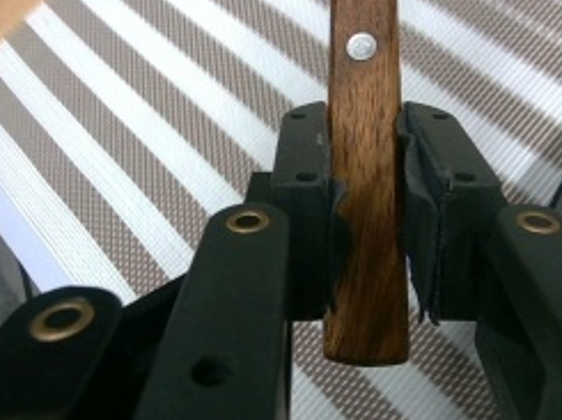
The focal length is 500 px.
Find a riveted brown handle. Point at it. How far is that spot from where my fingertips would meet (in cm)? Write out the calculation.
Where the fingertips would meet: pixel (354, 146), depth ≈ 10.8 cm
Riveted brown handle: pixel (365, 122), depth ≈ 10.7 cm
Forward = object depth - fingertip depth = 10.7 - 10.8 = -0.1 cm
Right of the fingertips ≈ 0.2 cm
Down from the fingertips ≈ -0.5 cm
Total distance = √(forward² + right² + down²) = √((-0.1)² + 0.2² + (-0.5)²) = 0.5 cm
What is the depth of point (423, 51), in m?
0.163
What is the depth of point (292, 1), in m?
0.183
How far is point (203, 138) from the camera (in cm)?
17.0
